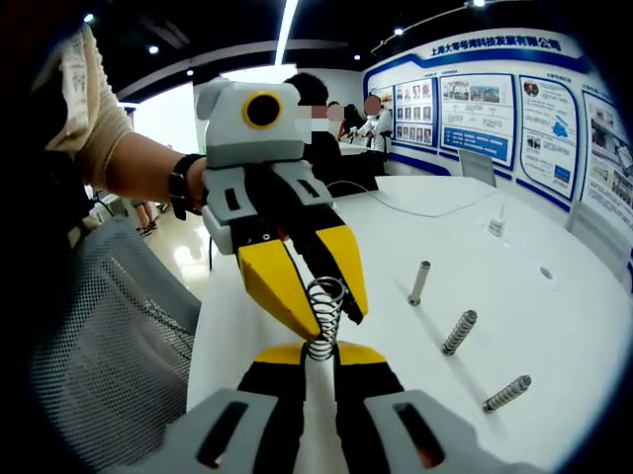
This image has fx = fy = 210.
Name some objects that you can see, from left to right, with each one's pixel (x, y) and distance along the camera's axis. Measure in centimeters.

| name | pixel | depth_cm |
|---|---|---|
| black wristwatch | [180, 198] | 18.4 |
| metal bolt | [413, 298] | 22.5 |
| blue white wall poster | [414, 113] | 253.5 |
| gray mesh chair | [479, 166] | 120.6 |
| small white bottle | [496, 227] | 34.3 |

